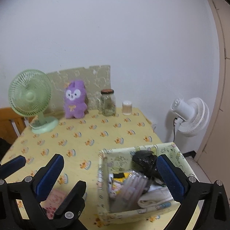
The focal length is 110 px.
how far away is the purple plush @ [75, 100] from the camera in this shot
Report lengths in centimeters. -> 58.1 centimeters
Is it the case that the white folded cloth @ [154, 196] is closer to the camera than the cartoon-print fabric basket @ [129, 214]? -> no
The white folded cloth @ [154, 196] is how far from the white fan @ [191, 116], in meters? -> 0.638 meters
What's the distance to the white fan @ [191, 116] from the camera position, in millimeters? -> 615 millimeters
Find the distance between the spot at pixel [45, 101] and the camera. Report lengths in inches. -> 17.2 inches
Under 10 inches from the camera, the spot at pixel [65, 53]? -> no
